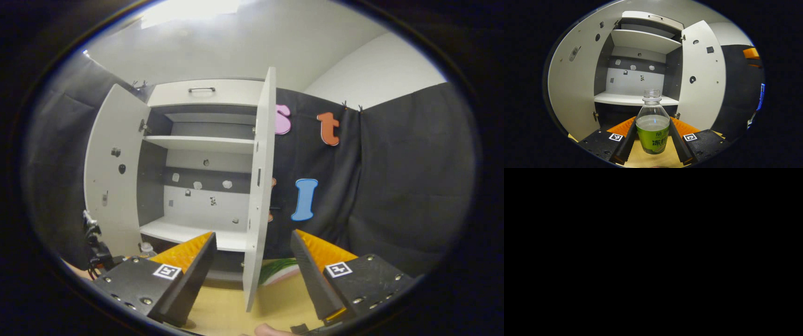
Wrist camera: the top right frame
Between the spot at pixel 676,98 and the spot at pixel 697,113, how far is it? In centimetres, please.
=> The distance is about 19.7 cm.
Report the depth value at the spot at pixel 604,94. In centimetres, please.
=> The depth is 36.5 cm.
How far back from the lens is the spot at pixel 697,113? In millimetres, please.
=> The spot at pixel 697,113 sits about 269 mm away.
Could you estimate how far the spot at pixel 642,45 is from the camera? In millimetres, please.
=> Its depth is about 507 mm.
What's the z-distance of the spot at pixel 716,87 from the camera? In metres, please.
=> 0.200 m or so.
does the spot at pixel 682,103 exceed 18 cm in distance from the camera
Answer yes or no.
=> Yes
